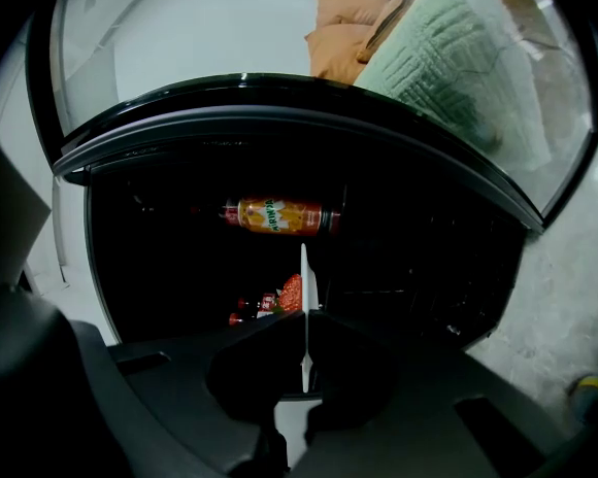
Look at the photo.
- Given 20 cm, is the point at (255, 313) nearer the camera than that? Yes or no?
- No
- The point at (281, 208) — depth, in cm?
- I'd say 19.7 cm.
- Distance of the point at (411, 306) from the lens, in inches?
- Its depth is about 15.1 in.
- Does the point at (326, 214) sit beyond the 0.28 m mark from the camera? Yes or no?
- No
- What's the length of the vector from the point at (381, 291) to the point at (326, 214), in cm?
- Close to 42.8 cm.
